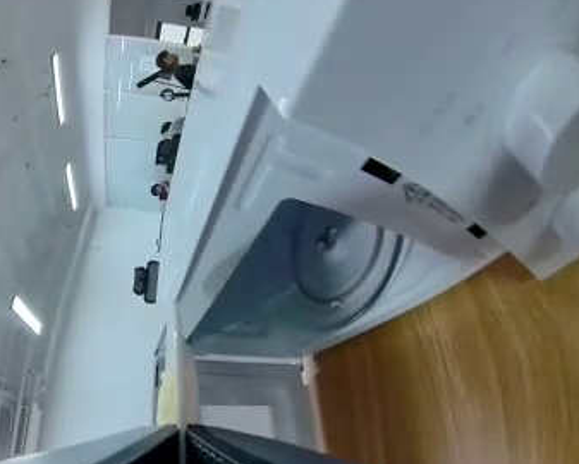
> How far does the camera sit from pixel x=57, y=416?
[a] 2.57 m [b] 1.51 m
a
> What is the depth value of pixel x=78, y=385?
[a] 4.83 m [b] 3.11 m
b
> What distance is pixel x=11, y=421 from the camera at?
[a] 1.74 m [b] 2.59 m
a
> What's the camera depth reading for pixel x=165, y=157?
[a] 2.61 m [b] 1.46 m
a
